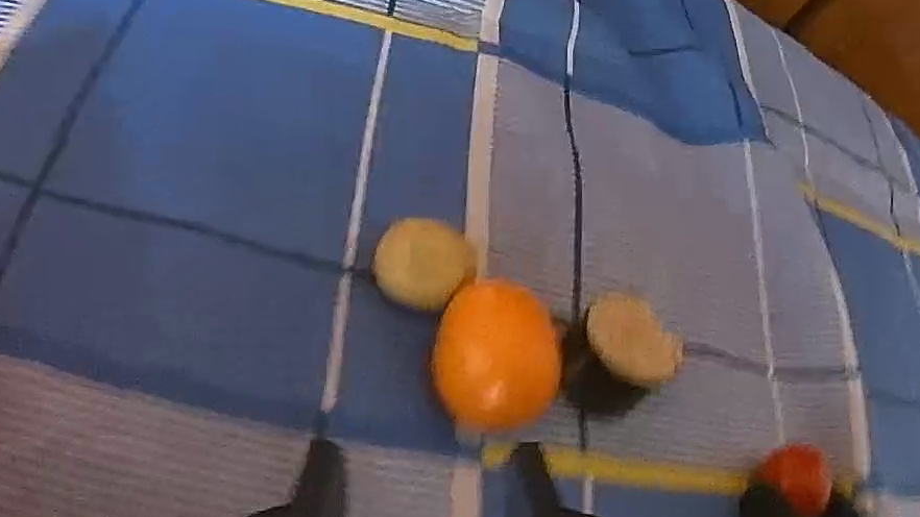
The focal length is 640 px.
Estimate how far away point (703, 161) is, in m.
0.26
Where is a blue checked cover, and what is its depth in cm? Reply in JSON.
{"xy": [226, 37], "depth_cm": 20.8}
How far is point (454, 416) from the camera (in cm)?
17.7
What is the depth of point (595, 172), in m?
0.24
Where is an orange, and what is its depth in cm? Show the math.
Pixel: (499, 347)
Edge pixels: (496, 279), (496, 431)
Size in pixels = 431 - 279 = 152 px
True size ≈ 4.0 cm
Depth = focal length * true size / size in pixels = 640 * 4.0 / 152 = 16.8 cm
